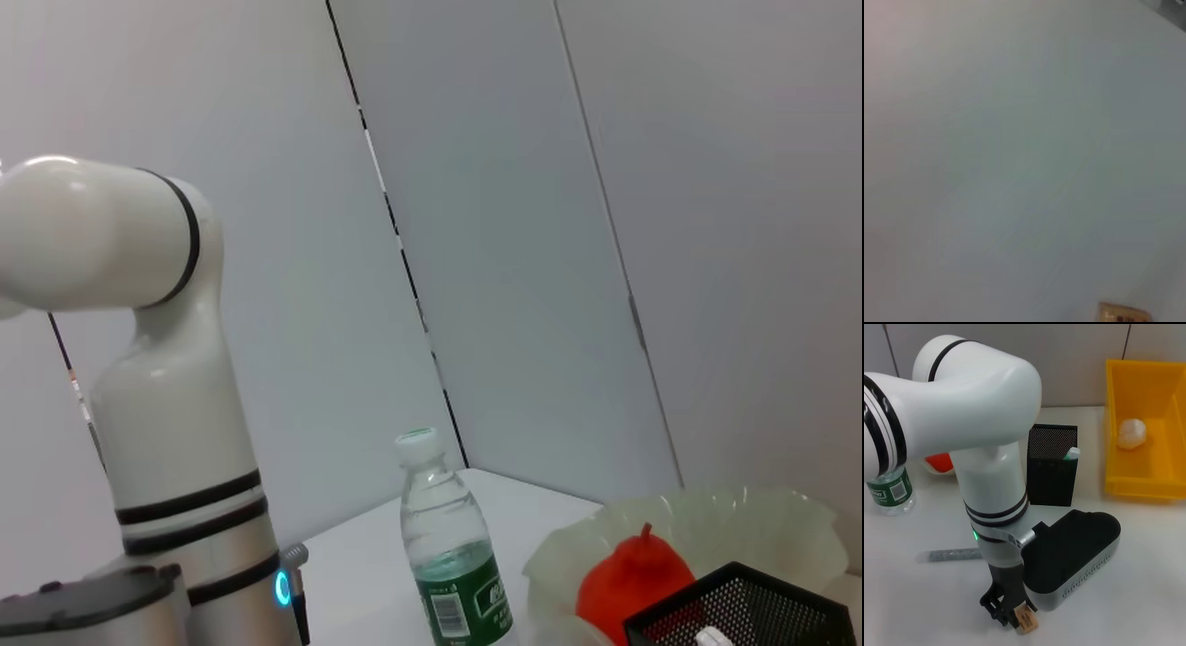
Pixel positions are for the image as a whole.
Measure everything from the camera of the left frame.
Depth of the spot at 474,71 from the viewer?
78.0 centimeters
Distance, the spot at 474,71 to the orange located at 633,592?
49.2 centimeters
Is the pale fruit plate located at 700,529 more than 40 centimeters from where the picture was taken?
Yes
With the orange located at 633,592 as zero, what's the depth of the spot at 618,101?
9.4 centimeters
